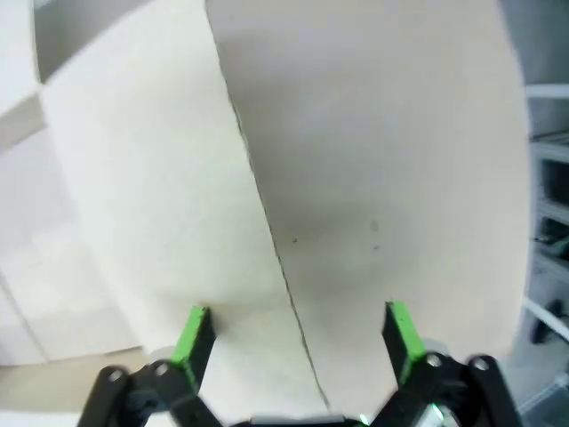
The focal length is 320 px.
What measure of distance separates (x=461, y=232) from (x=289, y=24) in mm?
267

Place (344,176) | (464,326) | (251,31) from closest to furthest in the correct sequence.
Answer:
(251,31) < (344,176) < (464,326)

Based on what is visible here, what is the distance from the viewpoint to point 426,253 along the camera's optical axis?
0.310 meters

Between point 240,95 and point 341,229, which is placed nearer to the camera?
point 240,95

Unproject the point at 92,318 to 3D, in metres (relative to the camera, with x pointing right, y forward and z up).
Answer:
(-0.208, 0.291, -0.105)

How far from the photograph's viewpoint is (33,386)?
0.256m

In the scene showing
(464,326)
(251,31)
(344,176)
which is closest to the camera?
(251,31)

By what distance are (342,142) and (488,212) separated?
187 millimetres

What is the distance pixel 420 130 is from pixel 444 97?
0.043 metres

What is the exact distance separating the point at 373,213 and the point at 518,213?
0.642 ft

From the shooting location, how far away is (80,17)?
0.209 meters

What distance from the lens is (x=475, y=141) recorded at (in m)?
0.282

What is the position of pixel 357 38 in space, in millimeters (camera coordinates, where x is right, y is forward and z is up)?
(63, 245, 158)

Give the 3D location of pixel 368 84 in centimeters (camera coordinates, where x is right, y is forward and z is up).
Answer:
(7.3, 25.8, 11.8)

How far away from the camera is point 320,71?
0.823ft

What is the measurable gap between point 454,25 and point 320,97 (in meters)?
0.165

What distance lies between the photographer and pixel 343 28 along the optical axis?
24.1cm

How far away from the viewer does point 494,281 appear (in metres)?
0.334

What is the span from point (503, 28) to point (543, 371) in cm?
258.3

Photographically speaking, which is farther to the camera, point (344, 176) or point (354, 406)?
point (354, 406)

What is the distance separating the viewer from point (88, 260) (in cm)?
27.2

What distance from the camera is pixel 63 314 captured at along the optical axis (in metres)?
0.288

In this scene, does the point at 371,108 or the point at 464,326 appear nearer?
the point at 371,108
